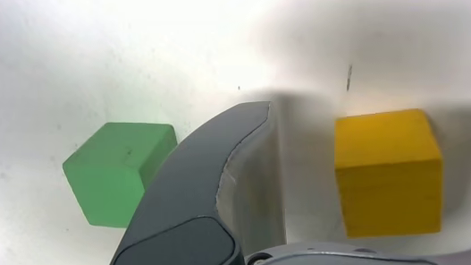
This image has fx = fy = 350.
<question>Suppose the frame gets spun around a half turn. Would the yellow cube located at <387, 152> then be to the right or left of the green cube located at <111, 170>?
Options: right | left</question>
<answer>left</answer>
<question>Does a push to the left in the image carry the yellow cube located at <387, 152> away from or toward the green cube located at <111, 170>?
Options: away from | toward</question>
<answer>toward</answer>
